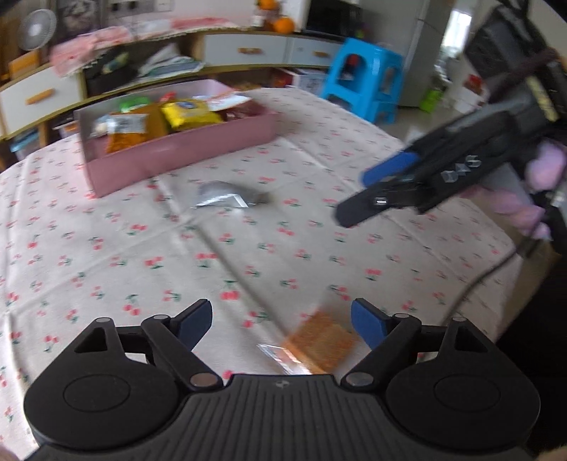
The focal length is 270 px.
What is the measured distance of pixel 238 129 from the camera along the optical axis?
30.3 cm

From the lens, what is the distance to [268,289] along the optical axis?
0.201 metres

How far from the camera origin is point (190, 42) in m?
0.906

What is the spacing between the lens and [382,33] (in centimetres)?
123.6

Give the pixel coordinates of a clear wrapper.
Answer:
(315,343)

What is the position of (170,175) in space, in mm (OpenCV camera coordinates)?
(-124, -75, 274)

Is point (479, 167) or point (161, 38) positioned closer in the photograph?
point (479, 167)

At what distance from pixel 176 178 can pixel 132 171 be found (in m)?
0.052

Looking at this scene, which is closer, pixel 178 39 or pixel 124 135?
pixel 124 135

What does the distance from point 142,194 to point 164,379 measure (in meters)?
0.234

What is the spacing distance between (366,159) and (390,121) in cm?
131.6

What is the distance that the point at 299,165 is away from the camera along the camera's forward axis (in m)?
0.326

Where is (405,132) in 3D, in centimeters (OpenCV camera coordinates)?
(75.9, -66.3, 138.4)

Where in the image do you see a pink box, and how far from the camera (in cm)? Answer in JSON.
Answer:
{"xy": [169, 156], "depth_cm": 26.4}

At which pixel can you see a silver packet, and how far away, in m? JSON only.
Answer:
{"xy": [220, 195], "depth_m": 0.243}

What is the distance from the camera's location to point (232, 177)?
28.9 centimetres

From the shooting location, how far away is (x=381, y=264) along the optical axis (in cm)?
23.7

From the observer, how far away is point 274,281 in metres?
0.207

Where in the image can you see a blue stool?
(365,77)

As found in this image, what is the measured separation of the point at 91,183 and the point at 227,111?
18.8cm

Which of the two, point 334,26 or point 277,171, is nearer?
point 277,171
